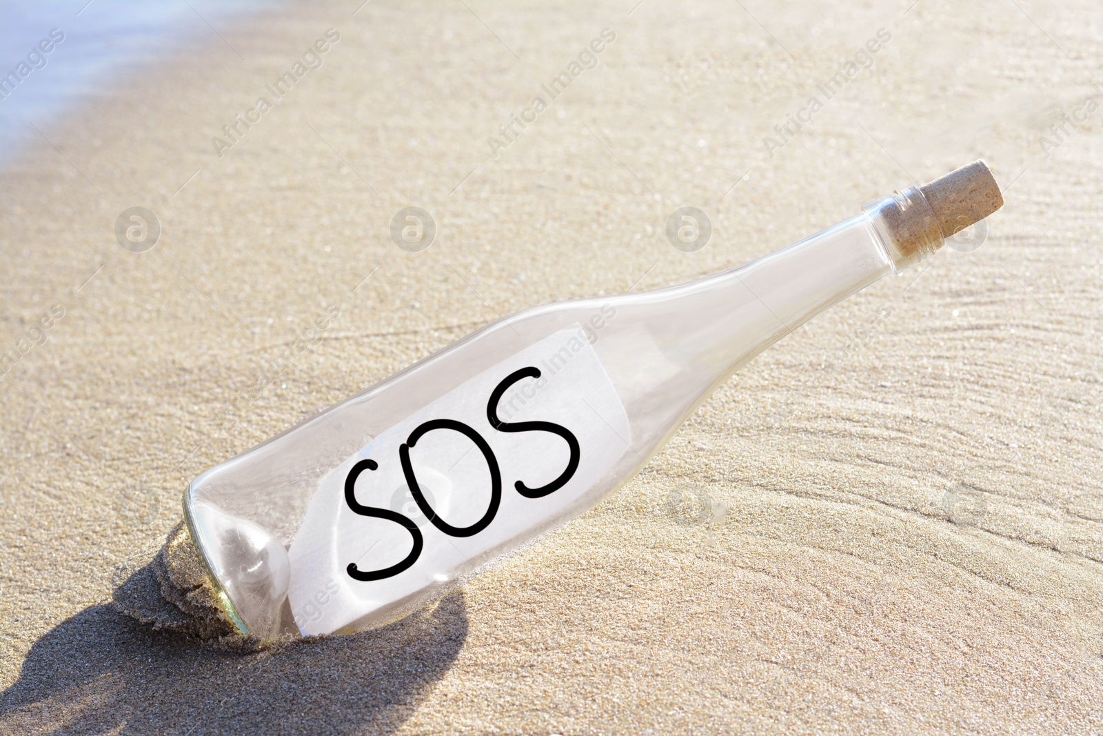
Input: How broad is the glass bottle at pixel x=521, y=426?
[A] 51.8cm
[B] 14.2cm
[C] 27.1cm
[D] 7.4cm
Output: D
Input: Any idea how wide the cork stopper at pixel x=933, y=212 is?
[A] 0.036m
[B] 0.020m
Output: B
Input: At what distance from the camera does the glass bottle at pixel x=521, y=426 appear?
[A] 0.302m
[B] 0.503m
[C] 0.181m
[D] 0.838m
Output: B
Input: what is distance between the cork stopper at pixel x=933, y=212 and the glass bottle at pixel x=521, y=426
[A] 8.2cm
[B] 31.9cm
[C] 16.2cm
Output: C
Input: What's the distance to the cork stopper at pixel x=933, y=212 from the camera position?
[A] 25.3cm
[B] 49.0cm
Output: B
